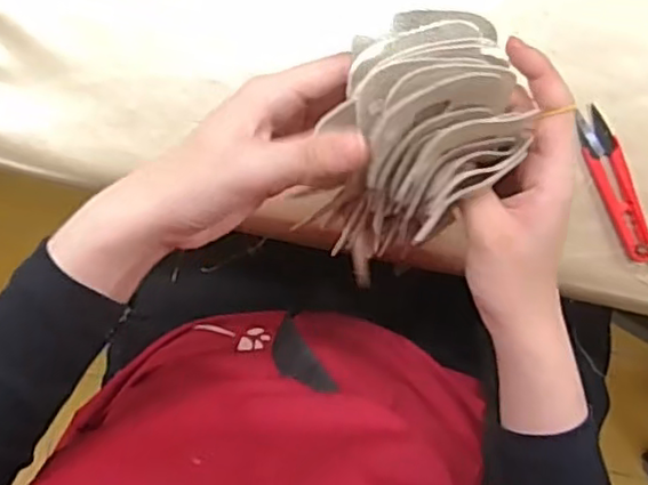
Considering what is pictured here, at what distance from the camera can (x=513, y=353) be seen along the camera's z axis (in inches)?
15.61

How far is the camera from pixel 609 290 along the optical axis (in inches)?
19.14

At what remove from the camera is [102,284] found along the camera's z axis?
36.4 cm

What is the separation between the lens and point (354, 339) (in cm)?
52.6

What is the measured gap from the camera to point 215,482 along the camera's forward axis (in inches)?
12.00

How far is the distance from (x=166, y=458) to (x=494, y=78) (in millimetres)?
213

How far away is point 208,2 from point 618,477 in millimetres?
1137

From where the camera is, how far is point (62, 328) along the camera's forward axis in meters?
0.369

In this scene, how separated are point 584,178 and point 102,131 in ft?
0.998

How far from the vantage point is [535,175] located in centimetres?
35.7

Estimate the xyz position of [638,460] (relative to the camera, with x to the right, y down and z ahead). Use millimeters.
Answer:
(531, 364, 1250)

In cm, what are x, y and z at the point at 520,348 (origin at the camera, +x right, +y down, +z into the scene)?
(10.4, 5.5, 39.0)

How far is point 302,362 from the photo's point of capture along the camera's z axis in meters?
0.455

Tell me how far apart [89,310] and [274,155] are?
0.411 feet

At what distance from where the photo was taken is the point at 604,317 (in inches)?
24.90

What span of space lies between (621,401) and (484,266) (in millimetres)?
1037

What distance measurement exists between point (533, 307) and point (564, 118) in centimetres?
9.8

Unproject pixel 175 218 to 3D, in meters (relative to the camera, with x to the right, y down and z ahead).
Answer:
(-0.065, -0.011, 0.339)
